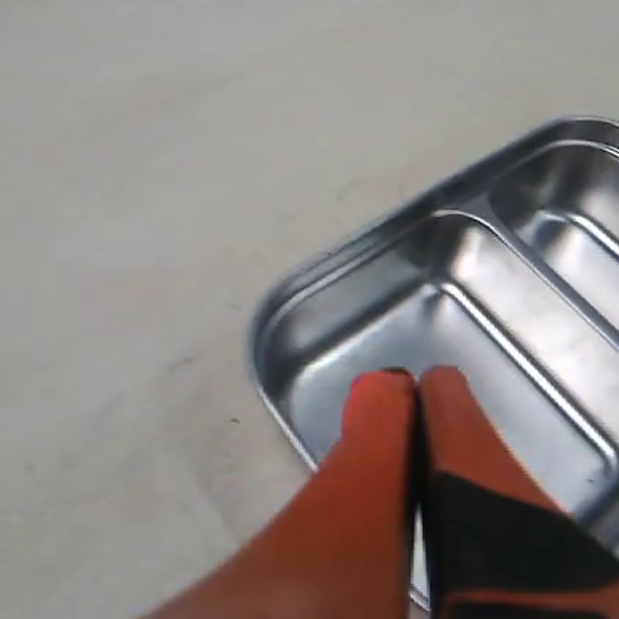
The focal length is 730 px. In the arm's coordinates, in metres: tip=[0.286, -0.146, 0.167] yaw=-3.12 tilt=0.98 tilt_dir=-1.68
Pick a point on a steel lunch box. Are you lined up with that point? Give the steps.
Steel lunch box: at (557, 293)
Spot straight below the gripper: (312, 601)
Offset right in the picture ≈ 0.091 m
Offset up in the picture ≈ 0.114 m
Picture right, in the arm's axes = (cos(yaw), sin(yaw)) = (cos(-3.12), sin(-3.12)) = (-1.000, -0.022)
Picture up, in the arm's axes = (-sin(yaw), cos(yaw)) = (0.022, -1.000)
Move = offset right * picture right + offset up * picture up = 0.091 * (-1.000, -0.022) + 0.114 * (0.022, -1.000) = (-0.088, -0.116) m
Goal = tip + move = (0.286, -0.146) + (-0.088, -0.116) = (0.198, -0.262) m
Distance to move = sqrt((-0.088)^2 + (-0.116)^2) = 0.146 m
Lined up (within 0.02 m)? 0.146 >= 0.02, so no
